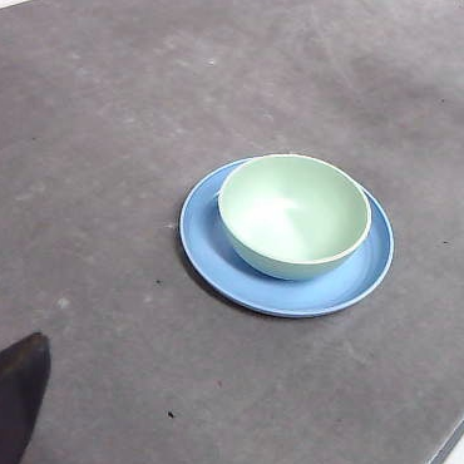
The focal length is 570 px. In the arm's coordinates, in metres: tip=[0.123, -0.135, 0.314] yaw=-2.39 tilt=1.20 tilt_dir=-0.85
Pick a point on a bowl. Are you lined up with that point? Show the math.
Bowl: at (294, 215)
Spot straight below the gripper: below the picture
Gap right in the picture: about 0.048 m
Gap up in the picture: about 0.345 m
Picture right, in the arm's axes = (cos(yaw), sin(yaw)) = (cos(-2.39), sin(-2.39)) = (-0.731, -0.683)
Picture up, in the arm's axes = (-sin(yaw), cos(yaw)) = (0.683, -0.731)
Move = gap right * picture right + gap up * picture up = 0.048 * (-0.731, -0.683) + 0.345 * (0.683, -0.731) = (0.201, -0.285) m
Goal = tip + move = (0.123, -0.135) + (0.201, -0.285) = (0.324, -0.420) m
Length of the move = sqrt(0.201^2 + (-0.285)^2) = 0.349 m
Lined up (within 0.02 m)? 0.349 >= 0.02, so no
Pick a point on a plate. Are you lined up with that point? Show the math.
Plate: at (230, 276)
Spot straight below the gripper: below the picture
Gap right in the picture: about -0.013 m
Gap up in the picture: about 0.266 m
Picture right, in the arm's axes = (cos(yaw), sin(yaw)) = (cos(-2.39), sin(-2.39)) = (-0.731, -0.683)
Picture up, in the arm's axes = (-sin(yaw), cos(yaw)) = (0.683, -0.731)
Move = gap right * picture right + gap up * picture up = -0.013 * (-0.731, -0.683) + 0.266 * (0.683, -0.731) = (0.191, -0.186) m
Goal = tip + move = (0.123, -0.135) + (0.191, -0.186) = (0.314, -0.321) m
Length of the move = sqrt(0.191^2 + (-0.186)^2) = 0.267 m
Lined up (within 0.02 m)? 0.267 >= 0.02, so no
